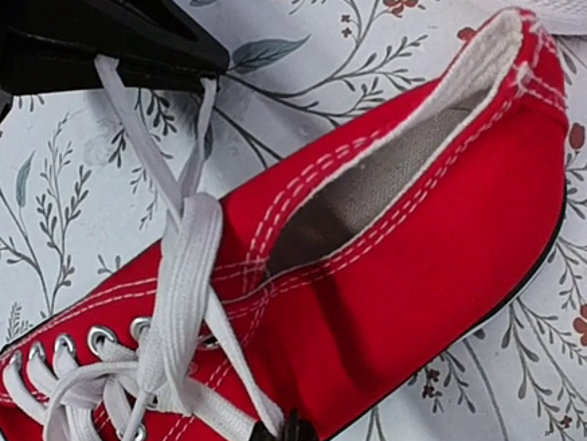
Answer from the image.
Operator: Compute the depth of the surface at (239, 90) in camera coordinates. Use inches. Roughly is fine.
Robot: 7 in.
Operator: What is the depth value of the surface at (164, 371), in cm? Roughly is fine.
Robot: 10 cm.
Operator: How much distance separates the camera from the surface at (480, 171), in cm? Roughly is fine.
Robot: 9 cm.
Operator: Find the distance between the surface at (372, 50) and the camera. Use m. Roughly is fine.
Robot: 0.16 m.
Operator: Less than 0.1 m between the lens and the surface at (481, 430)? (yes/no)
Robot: No.
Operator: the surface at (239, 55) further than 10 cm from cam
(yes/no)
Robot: Yes.
